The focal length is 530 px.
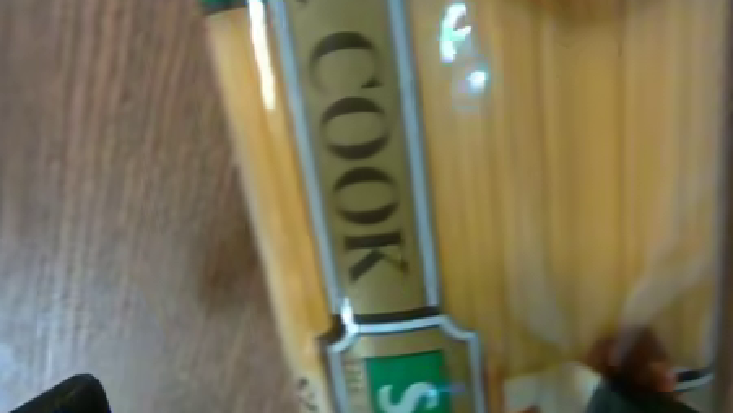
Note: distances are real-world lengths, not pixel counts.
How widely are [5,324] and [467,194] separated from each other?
104mm

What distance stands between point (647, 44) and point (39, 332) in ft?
0.42

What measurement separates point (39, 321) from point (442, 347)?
0.09m

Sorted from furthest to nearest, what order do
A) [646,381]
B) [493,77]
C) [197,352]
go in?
[197,352], [646,381], [493,77]

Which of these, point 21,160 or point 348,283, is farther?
point 21,160

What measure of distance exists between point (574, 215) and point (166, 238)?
0.08 metres

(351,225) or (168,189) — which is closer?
(351,225)

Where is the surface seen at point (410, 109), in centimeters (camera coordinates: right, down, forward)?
(0.6, -1.3, 7.2)

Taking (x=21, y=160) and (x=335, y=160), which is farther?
(x=21, y=160)

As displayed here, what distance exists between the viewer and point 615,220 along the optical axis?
82 mm

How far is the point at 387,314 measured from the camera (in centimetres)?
8.1

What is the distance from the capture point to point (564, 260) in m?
0.08

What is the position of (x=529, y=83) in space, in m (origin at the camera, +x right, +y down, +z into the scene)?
(0.022, -0.017, 0.073)

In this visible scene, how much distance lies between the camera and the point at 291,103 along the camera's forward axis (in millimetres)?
73

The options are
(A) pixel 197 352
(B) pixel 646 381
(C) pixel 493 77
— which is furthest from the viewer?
(A) pixel 197 352

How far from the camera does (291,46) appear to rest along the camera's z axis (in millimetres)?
70

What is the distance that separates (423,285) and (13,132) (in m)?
0.08

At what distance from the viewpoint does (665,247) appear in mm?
86

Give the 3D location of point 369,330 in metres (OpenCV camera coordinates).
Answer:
(0.001, 0.019, 0.082)

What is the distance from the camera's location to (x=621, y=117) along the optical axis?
7.7 centimetres

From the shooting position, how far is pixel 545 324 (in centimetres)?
8.5

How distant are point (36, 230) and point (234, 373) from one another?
0.05m

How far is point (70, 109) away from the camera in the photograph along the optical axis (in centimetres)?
10.1
